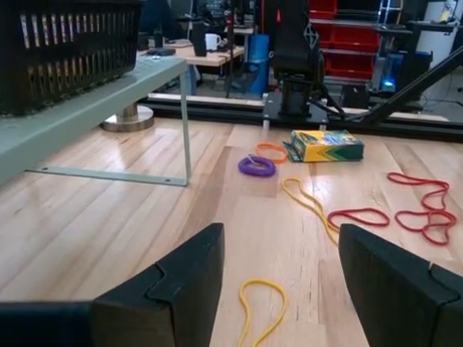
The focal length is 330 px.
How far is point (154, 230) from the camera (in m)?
0.334
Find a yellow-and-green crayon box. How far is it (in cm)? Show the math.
Location: (322, 146)
Edges: (291, 145), (363, 145)
Size in pixels = 363 - 291 = 72 px
Actual size ≈ 11.1 cm
Distance from the camera = focal length · actual size / size in pixels = 330 · 11.1 / 72 = 50.9 cm
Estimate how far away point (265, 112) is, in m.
0.634
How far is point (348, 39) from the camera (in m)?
3.553
